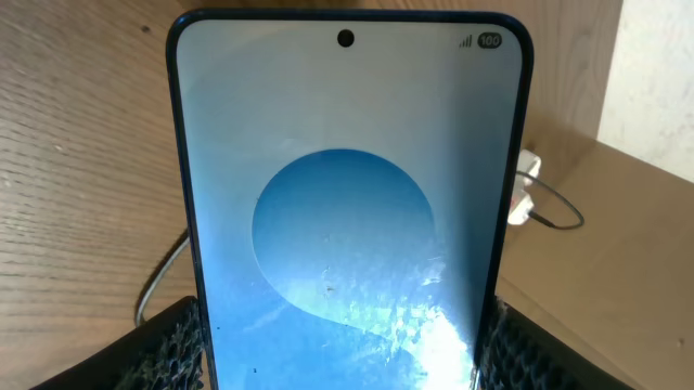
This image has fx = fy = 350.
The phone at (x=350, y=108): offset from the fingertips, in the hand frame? 0.1 cm right; 5.7 cm up; 0.1 cm forward
